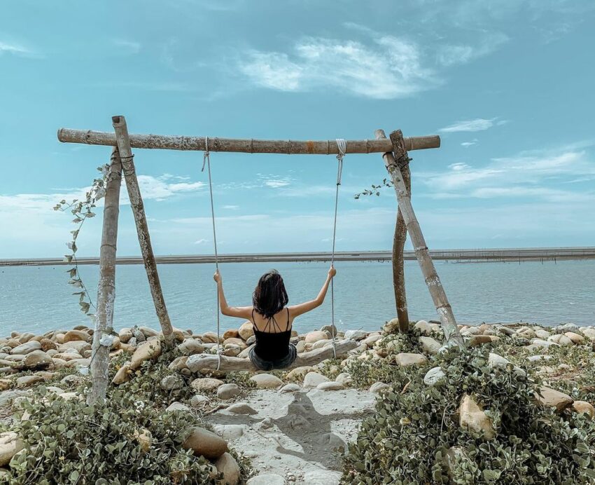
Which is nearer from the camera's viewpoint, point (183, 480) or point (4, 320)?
point (183, 480)

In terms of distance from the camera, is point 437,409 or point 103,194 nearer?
point 437,409

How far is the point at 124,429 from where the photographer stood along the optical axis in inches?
125

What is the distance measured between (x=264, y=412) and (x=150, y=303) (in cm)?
1450

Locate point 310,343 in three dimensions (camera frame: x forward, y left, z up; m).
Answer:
(9.36, -0.27, -2.12)

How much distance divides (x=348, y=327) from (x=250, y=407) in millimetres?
7493

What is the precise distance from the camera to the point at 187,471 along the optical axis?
316 centimetres

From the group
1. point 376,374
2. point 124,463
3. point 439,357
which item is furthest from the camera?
point 376,374

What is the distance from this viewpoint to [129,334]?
29.7ft

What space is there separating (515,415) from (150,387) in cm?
446

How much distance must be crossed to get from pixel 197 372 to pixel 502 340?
6.07 meters

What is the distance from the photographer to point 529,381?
3.44m

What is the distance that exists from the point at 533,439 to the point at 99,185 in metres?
4.76

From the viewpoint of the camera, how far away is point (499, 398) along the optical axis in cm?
323

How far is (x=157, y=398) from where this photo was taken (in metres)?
5.70

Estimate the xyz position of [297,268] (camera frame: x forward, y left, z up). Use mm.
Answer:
(48562, 38, -2792)

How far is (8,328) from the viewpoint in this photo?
45.8 feet

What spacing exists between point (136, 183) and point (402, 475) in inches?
172

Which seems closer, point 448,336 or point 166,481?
point 166,481

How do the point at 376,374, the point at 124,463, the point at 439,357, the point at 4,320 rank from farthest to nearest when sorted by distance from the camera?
the point at 4,320 > the point at 376,374 > the point at 439,357 > the point at 124,463

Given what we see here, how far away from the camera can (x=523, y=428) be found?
3244 mm

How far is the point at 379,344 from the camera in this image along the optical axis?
24.4ft

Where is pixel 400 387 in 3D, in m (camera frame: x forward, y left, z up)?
(4.21, -0.98, -1.38)
